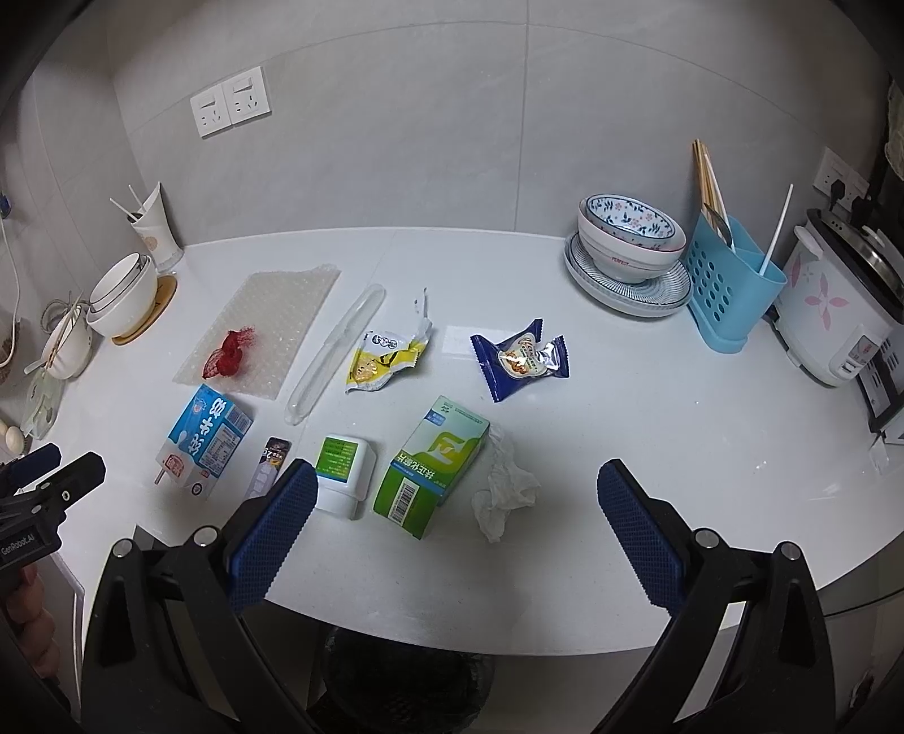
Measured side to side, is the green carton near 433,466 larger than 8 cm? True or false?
false
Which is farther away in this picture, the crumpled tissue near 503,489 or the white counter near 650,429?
the white counter
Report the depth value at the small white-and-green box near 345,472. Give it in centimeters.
25.8 cm
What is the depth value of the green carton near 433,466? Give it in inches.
10.1 in
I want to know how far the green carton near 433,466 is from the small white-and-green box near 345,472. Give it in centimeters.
7.1 cm
